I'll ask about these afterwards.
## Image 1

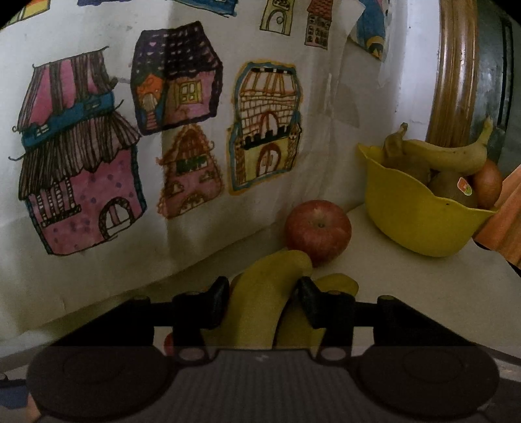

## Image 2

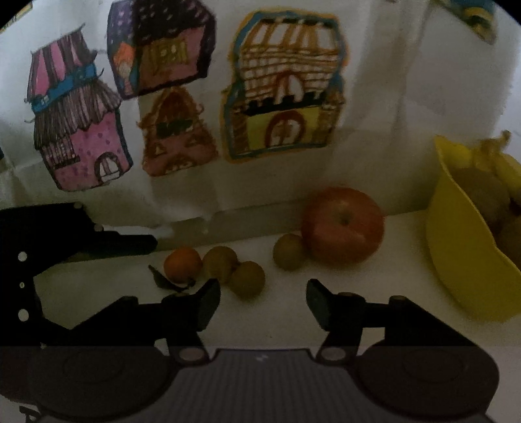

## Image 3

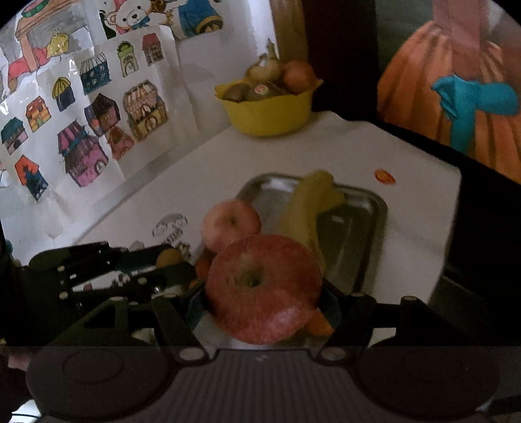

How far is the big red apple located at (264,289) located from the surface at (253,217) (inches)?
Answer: 6.6 inches
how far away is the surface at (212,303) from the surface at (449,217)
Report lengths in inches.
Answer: 14.4 inches
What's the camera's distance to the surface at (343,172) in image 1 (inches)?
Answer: 12.2 inches
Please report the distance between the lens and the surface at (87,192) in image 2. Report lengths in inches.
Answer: 5.8 inches
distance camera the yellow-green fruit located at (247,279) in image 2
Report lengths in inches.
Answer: 7.0 inches
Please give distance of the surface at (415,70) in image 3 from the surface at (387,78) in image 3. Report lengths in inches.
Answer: 3.8 inches
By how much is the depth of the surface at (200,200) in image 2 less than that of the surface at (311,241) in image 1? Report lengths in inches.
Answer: 1.8 inches
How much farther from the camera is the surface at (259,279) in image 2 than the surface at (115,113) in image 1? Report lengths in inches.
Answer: 3.0 inches
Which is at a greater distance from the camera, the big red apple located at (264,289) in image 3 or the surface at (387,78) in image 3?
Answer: The surface at (387,78) in image 3
